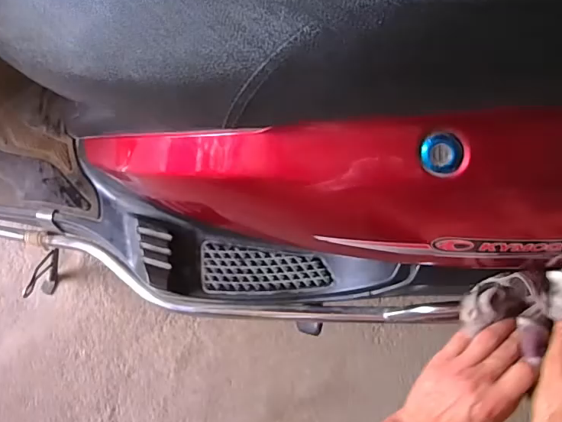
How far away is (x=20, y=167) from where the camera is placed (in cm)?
60.8

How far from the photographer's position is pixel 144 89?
284mm

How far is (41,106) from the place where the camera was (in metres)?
0.641

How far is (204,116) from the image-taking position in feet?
0.954

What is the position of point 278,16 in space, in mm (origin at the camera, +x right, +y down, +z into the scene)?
(1, -99, 226)

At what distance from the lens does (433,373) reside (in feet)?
1.252

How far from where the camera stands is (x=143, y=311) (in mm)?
812

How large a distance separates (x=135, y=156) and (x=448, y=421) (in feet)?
1.329

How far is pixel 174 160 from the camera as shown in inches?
19.09

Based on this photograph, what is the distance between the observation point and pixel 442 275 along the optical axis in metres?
0.444

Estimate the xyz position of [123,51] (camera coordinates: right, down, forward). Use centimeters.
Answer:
(-9.6, -10.1, 27.0)

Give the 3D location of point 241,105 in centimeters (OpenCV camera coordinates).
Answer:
(-2.2, -6.1, 26.6)

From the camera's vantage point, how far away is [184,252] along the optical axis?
0.514 metres
